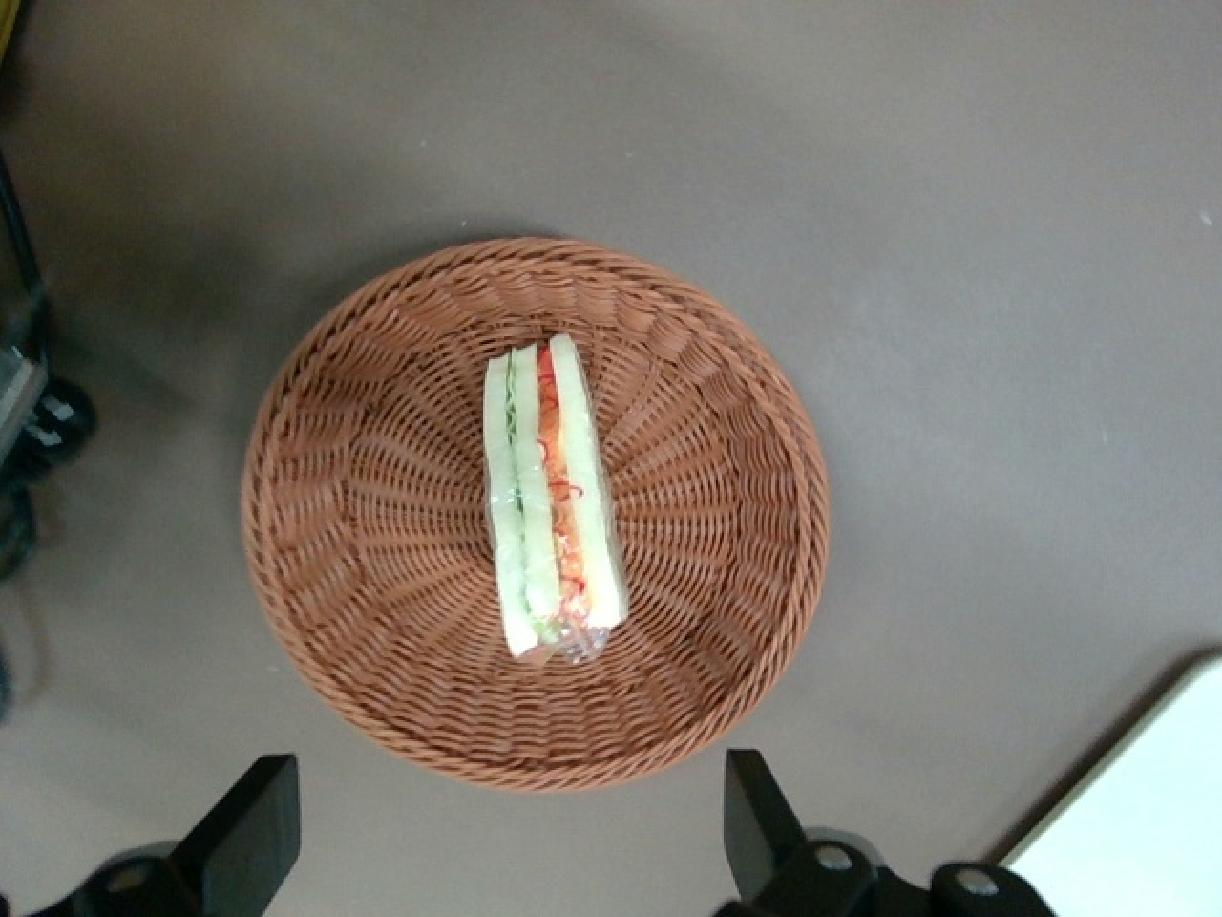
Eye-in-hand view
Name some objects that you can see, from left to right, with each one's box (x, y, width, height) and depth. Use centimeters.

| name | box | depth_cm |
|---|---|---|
| brown wicker basket | [242, 239, 587, 552] | 41.1 |
| wrapped sandwich | [483, 334, 145, 331] | 31.3 |
| white board | [1002, 657, 220, 260] | 47.5 |

